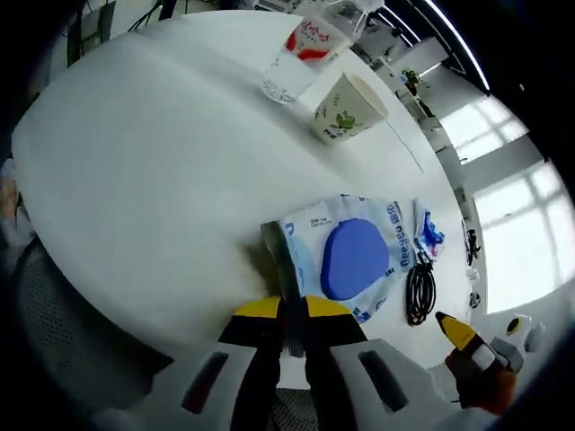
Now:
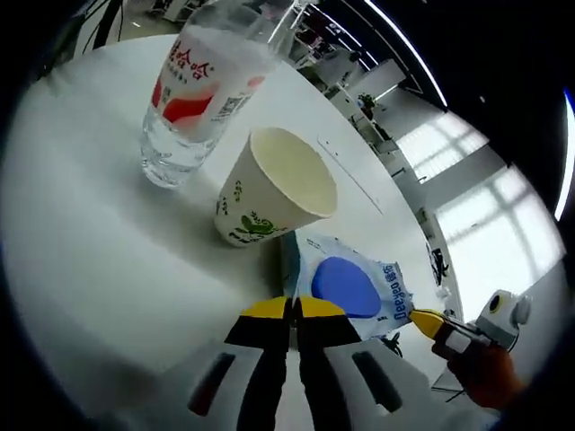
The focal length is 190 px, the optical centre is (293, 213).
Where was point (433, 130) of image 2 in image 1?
[475, 113]
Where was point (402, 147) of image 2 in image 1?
[445, 126]
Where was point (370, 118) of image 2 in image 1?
[414, 93]
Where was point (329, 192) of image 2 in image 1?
[384, 111]
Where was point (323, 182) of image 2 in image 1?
[380, 107]
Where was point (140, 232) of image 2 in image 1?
[265, 121]
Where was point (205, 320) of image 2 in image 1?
[306, 178]
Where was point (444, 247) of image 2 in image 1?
[478, 230]
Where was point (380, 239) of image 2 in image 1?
[419, 186]
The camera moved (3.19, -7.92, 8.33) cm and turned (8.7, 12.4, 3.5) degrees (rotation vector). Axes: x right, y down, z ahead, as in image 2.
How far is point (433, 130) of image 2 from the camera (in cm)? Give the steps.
Same point in image 1: (475, 113)
Lens distortion: too large to triangulate
Depth by eye ≈ 316.5 cm
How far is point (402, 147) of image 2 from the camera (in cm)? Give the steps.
Same point in image 1: (445, 126)
Lens distortion: too large to triangulate
Depth by eye ≈ 372.8 cm
